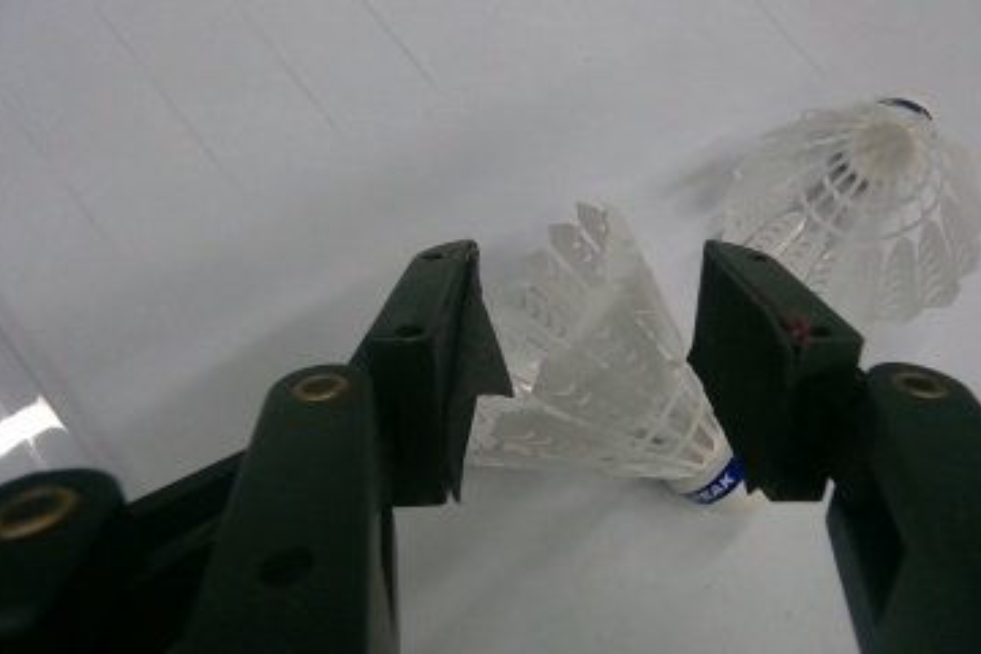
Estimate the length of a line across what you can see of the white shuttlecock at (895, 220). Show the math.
True span ≈ 6.0 cm
Endpoints: (766, 136), (972, 270)
Span in the image = √((972 - 766)² + (270 - 136)²) = 246 px
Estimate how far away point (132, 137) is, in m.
0.147
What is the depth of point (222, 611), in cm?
4.8
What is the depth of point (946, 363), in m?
0.187
